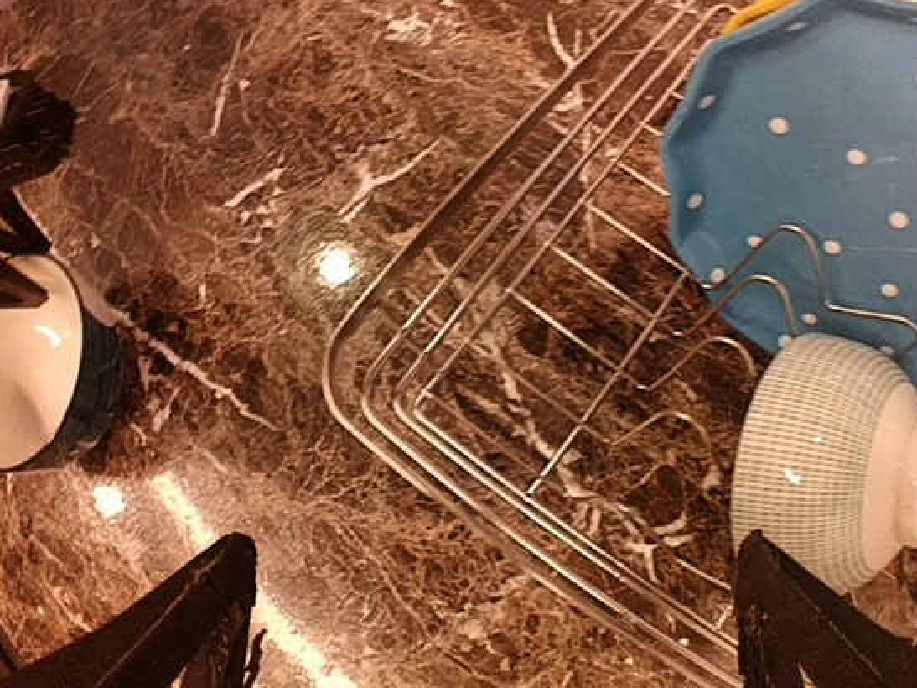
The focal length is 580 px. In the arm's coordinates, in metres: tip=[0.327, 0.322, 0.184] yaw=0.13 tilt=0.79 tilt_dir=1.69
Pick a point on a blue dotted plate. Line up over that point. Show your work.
Blue dotted plate: pixel (872, 118)
Going straight down, the gripper lands at: (491, 520)
Gap right in the picture ≈ 0.136 m
Gap up in the picture ≈ 0.131 m
Picture right, in the arm's axes = (cos(yaw), sin(yaw)) = (cos(0.13), sin(0.13)) = (0.992, 0.130)
Picture up, in the arm's axes = (-sin(yaw), cos(yaw)) = (-0.130, 0.992)
Move = gap right · picture right + gap up · picture up = 0.136 · (0.992, 0.130) + 0.131 · (-0.130, 0.992) = (0.118, 0.148) m
Target = tip + move = (0.327, 0.322) + (0.118, 0.148) = (0.445, 0.470) m
Distance to move = √(0.118² + 0.148²) = 0.189 m
Lined up to begin with (within 0.02 m)? 0.189 ≥ 0.02, so no
